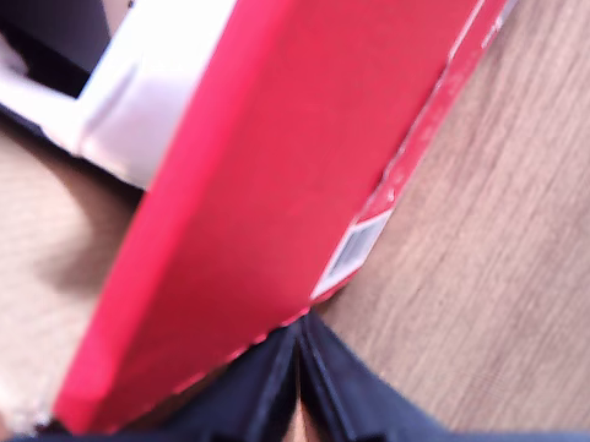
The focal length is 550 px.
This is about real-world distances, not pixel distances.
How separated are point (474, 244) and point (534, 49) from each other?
4.3 cm

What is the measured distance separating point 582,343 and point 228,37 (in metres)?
0.102

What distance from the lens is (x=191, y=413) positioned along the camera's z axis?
0.280ft

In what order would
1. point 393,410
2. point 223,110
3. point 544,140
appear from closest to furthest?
1. point 223,110
2. point 393,410
3. point 544,140

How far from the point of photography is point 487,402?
0.426 feet

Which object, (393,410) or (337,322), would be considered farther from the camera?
(337,322)

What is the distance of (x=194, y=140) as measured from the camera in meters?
0.062

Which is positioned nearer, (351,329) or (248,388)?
(248,388)

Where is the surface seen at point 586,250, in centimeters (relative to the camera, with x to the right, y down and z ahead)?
(6.0, 0.6, 11.7)

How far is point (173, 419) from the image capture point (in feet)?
0.274

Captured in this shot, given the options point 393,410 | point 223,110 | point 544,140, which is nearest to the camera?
point 223,110

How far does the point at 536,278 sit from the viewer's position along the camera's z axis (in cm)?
12.2

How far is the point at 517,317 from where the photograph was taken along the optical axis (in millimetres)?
125

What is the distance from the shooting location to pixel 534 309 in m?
0.123

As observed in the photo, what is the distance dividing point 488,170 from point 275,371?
0.064m

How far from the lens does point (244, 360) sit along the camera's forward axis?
103 millimetres

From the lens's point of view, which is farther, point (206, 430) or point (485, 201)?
point (485, 201)

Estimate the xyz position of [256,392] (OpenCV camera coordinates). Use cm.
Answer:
(-0.6, 2.8, 9.1)

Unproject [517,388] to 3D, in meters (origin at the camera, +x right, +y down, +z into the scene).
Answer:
(0.049, 0.038, 0.127)

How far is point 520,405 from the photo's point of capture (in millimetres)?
127

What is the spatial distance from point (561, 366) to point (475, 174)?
4.5 centimetres

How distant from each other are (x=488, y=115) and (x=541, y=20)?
0.070 feet

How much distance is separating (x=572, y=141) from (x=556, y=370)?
49mm
